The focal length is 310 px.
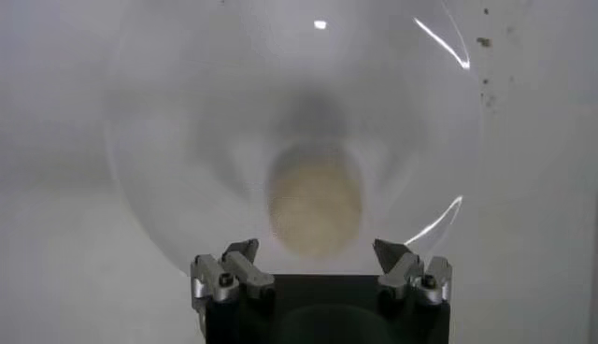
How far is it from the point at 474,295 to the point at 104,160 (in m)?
0.37

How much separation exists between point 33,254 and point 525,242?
45.9cm

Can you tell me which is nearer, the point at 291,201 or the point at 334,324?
the point at 334,324

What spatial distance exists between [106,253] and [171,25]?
0.20m

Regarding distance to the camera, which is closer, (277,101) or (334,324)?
(334,324)

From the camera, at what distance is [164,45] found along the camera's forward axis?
246 millimetres

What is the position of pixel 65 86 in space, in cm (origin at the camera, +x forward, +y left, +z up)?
(24.9, 19.2, 7.2)

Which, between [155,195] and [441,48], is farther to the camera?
[441,48]

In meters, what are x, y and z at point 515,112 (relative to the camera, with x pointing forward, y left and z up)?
(0.313, -0.217, 0.064)

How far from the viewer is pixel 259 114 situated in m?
0.27

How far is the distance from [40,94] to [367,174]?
11.08 inches

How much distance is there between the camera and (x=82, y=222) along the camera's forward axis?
25.6 cm

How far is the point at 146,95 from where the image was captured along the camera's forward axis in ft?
0.81

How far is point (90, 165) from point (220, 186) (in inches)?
4.25

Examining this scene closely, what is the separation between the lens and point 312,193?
0.891 ft

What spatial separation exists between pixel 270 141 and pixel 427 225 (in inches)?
6.75

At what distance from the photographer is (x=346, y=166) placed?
0.926 feet

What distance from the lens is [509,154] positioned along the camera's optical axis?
0.31 meters

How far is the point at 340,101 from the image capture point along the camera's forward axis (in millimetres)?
281

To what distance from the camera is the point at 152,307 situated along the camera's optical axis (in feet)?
0.88

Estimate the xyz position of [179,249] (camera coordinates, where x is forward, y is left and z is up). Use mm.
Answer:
(250, 99, -59)
